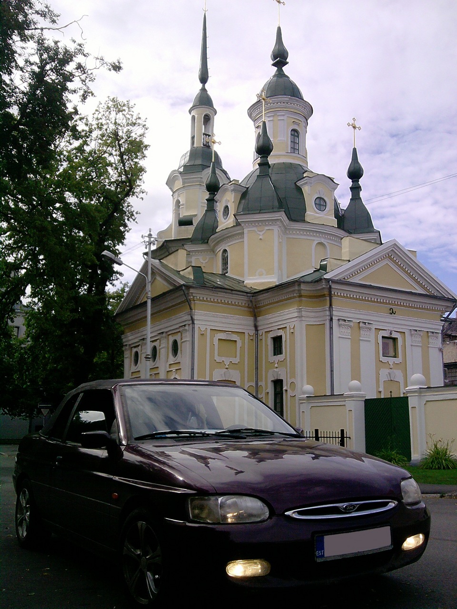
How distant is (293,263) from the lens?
32500 millimetres

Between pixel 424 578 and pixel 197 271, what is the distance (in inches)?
978

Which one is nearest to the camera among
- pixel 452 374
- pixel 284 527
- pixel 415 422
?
pixel 284 527

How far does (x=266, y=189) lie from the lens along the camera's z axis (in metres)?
32.4

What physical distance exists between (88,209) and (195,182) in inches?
937

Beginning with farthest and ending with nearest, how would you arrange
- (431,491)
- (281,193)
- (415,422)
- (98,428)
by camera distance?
(281,193), (415,422), (431,491), (98,428)

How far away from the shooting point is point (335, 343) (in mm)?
26781

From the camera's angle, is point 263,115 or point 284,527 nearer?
point 284,527

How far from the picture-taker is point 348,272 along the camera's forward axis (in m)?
27.6

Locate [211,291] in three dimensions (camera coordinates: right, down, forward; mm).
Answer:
(-807, -608, 28234)

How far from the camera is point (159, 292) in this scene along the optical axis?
31734 mm

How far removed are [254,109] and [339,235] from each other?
11.0 m

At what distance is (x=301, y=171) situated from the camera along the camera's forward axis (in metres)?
36.2

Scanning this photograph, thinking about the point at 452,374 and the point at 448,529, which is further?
the point at 452,374

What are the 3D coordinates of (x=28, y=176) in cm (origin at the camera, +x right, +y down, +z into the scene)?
(-649, -415, 1975)

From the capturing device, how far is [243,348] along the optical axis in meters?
29.5

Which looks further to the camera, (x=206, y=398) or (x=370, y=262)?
(x=370, y=262)

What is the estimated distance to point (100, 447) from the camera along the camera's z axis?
477 centimetres

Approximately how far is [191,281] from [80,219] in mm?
6962

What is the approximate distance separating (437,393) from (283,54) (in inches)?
1238

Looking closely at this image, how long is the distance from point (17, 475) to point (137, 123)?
26804mm

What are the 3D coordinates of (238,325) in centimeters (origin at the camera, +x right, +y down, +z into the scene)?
(50, 102, 2941)

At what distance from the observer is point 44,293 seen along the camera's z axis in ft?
73.5
